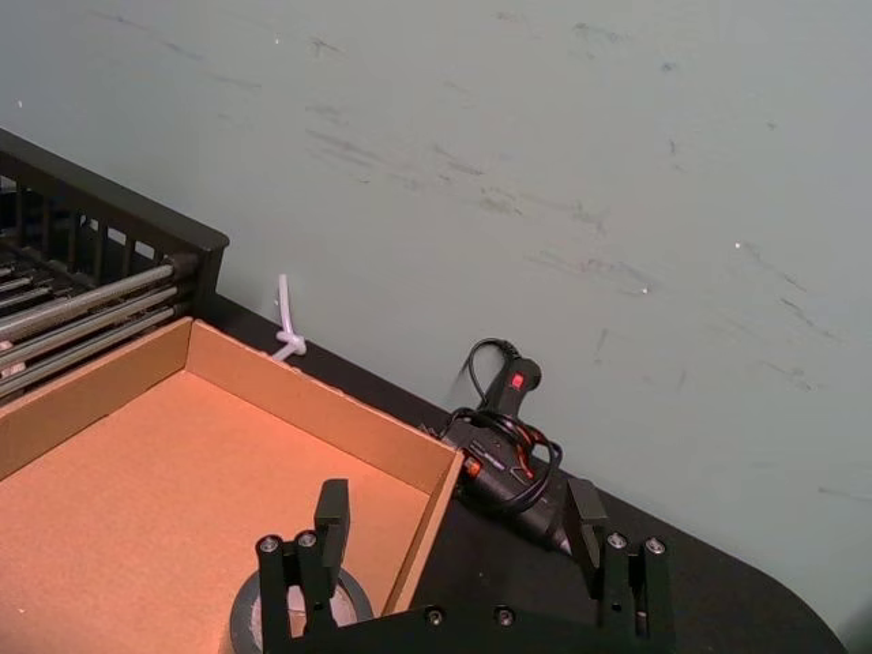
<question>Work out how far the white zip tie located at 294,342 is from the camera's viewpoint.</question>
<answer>424 millimetres</answer>
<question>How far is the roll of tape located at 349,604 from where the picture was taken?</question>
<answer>231 millimetres</answer>
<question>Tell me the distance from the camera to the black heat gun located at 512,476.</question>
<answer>343 millimetres</answer>
